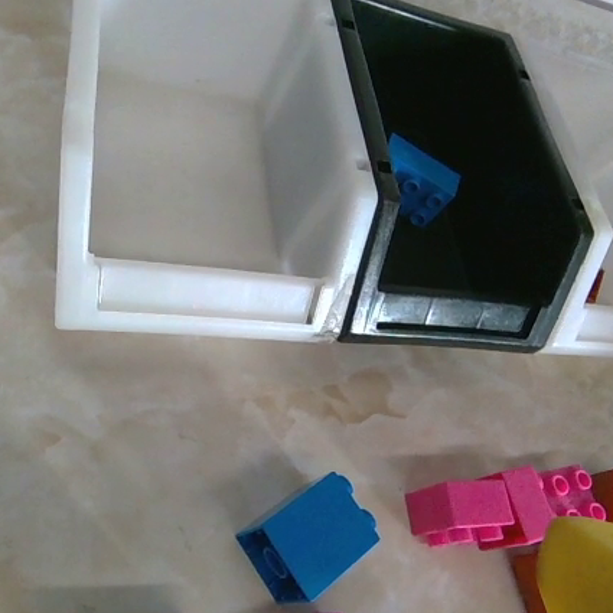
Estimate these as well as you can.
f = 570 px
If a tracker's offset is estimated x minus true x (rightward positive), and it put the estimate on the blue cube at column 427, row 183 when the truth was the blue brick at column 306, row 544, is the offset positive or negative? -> Positive.
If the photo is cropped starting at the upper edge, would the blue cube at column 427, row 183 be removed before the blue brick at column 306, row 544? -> Yes.
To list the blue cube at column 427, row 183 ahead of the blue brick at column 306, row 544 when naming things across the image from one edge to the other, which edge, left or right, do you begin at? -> Right.
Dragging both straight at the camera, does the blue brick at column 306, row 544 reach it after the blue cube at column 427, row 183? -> No.
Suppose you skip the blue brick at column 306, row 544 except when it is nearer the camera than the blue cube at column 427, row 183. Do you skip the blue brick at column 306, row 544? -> No.
